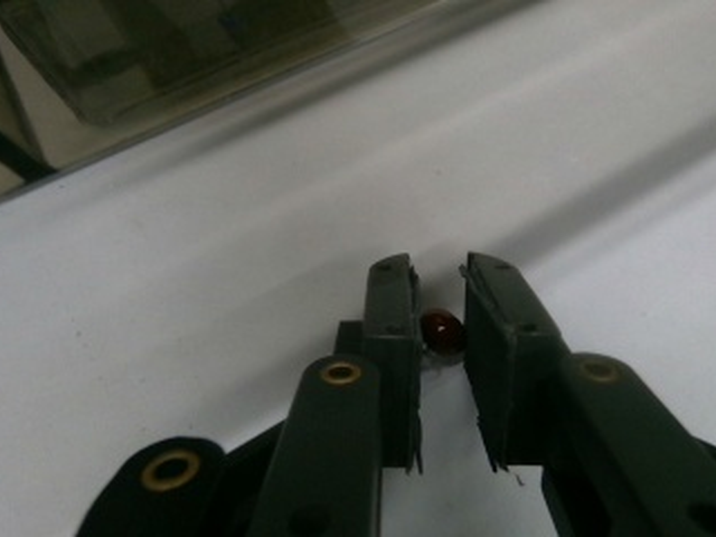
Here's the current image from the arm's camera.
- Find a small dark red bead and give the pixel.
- 441,330
